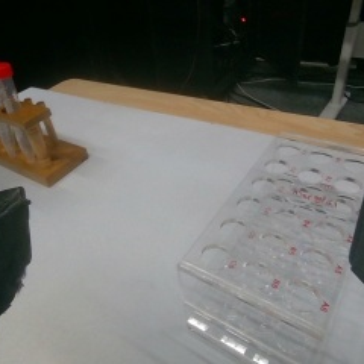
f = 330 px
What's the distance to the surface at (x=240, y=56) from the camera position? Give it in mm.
1920 mm
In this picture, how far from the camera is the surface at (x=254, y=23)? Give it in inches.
77.3 in
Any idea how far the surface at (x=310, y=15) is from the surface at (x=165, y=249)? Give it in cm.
203.4 cm
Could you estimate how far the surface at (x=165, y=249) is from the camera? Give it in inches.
11.3 in
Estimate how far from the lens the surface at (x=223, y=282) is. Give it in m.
0.176 m
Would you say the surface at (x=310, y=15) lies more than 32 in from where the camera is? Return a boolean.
True
